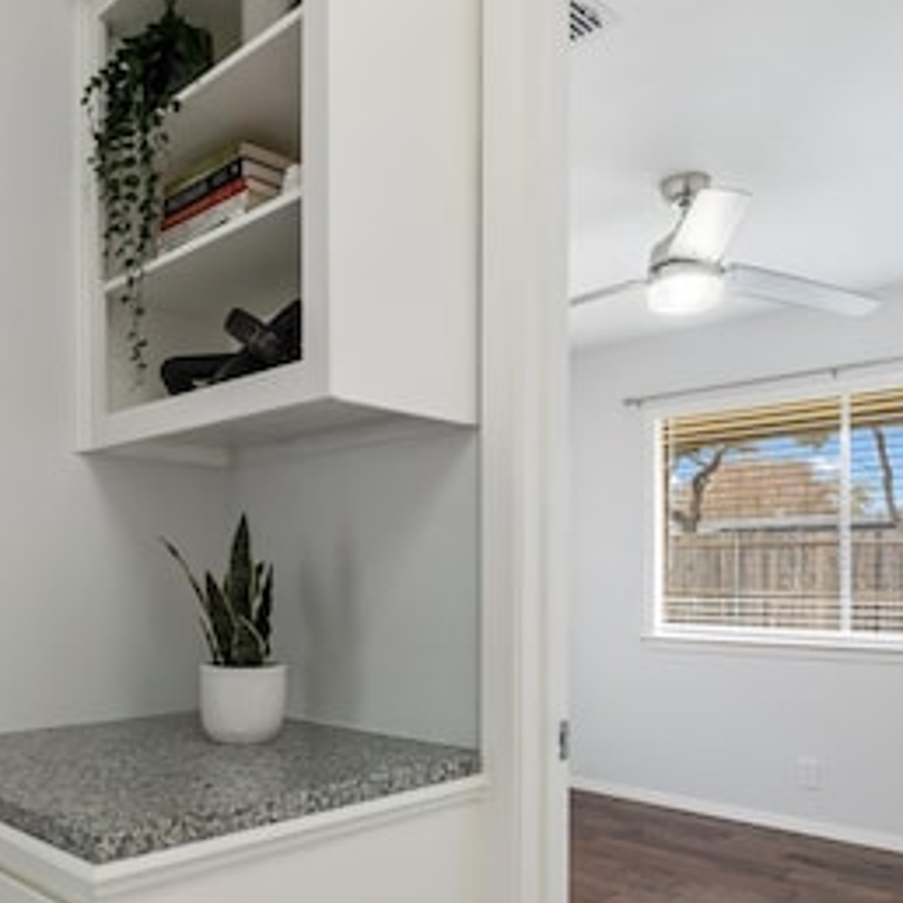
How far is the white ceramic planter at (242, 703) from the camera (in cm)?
136.7
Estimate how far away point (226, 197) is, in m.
1.384
